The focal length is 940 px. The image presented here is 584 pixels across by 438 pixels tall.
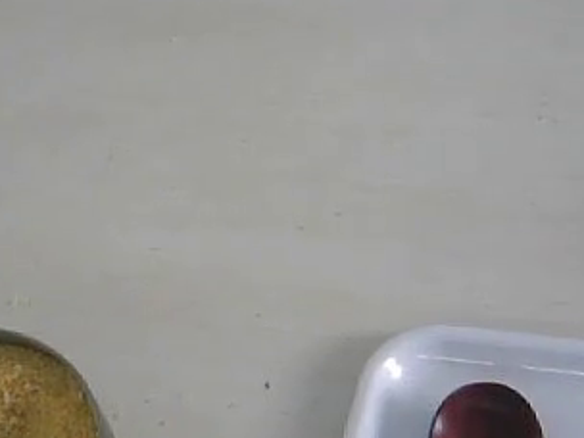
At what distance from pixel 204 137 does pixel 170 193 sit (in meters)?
0.04

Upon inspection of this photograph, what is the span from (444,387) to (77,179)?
0.25 meters

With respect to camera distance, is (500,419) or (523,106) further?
(523,106)

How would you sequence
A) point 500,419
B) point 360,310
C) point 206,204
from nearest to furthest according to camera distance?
point 500,419
point 360,310
point 206,204

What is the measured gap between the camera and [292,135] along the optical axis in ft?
1.70

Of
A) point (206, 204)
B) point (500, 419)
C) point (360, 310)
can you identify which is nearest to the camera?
point (500, 419)

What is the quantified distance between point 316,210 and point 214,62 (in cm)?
15.0

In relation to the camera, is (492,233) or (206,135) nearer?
(492,233)

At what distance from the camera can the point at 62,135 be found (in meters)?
0.56

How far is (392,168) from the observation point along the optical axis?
48.4 centimetres

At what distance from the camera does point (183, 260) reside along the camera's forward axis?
1.536 ft

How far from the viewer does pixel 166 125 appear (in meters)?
0.55

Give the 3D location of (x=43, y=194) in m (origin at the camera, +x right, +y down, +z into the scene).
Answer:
(-0.138, -0.013, 0.525)

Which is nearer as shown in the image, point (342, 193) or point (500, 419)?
point (500, 419)

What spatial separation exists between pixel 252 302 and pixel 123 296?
0.07m

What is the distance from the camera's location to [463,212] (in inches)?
17.83

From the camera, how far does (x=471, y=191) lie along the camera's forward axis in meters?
0.46

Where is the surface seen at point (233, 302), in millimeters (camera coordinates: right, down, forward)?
(-27, 39, 441)

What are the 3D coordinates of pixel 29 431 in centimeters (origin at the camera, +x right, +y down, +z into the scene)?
(-9.2, 7.5, 33.1)

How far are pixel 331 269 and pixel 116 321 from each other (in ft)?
0.34

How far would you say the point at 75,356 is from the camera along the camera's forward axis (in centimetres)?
43.8

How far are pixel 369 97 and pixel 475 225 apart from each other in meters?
0.12

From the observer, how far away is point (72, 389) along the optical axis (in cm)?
33.2
